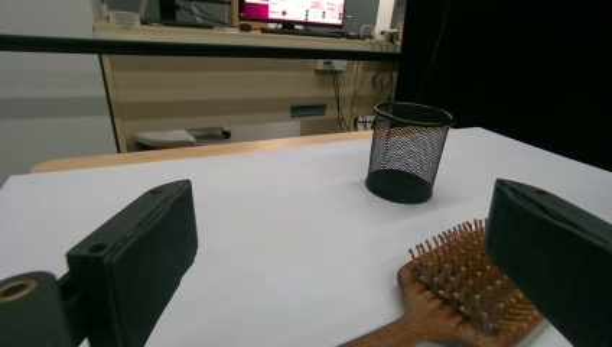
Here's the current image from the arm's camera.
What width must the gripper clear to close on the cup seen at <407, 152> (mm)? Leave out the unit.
78
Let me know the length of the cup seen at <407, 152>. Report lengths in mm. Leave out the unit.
125
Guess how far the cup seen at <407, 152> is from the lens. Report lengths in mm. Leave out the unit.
339
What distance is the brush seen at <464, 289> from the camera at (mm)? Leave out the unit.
208
